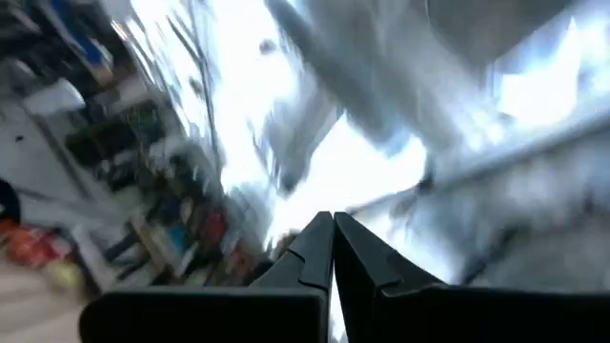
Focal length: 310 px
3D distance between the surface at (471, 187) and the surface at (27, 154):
3765 millimetres.
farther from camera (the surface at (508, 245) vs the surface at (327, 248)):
The surface at (508, 245).
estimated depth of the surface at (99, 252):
819 millimetres.
